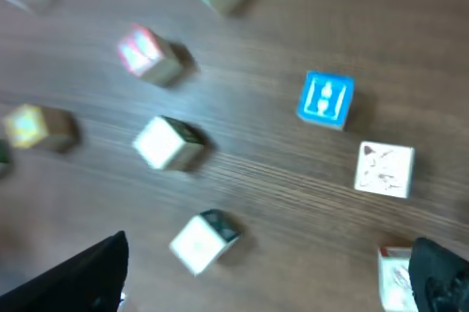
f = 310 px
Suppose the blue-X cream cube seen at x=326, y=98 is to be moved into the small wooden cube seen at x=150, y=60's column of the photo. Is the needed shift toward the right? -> No
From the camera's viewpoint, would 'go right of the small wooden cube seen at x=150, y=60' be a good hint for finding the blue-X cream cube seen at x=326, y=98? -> Yes
